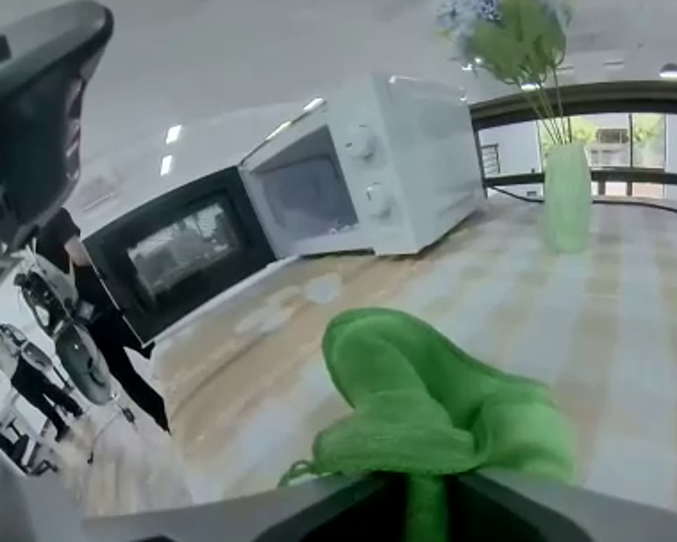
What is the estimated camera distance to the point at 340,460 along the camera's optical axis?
86mm

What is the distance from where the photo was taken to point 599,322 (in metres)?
0.132

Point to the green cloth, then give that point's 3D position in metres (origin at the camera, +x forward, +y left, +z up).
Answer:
[424, 406], at (0.095, -0.032, -0.055)

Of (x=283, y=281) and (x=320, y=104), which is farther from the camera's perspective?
(x=283, y=281)

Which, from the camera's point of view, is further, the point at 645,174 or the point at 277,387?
the point at 645,174

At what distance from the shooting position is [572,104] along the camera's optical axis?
0.469 metres

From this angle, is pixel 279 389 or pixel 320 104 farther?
pixel 320 104

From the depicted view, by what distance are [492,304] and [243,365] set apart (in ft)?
0.863

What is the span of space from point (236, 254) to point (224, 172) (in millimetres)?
180

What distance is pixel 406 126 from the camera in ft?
1.095

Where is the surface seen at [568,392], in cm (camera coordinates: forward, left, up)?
(10.0, -12.4, -6.4)

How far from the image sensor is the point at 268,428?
7.12 inches

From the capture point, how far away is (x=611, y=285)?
160mm

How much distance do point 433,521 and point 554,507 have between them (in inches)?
1.95

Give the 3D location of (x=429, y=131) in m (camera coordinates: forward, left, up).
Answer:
(0.366, -0.120, 0.208)

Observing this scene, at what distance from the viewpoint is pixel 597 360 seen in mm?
107

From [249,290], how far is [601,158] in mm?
6717

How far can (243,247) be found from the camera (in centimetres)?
64.0
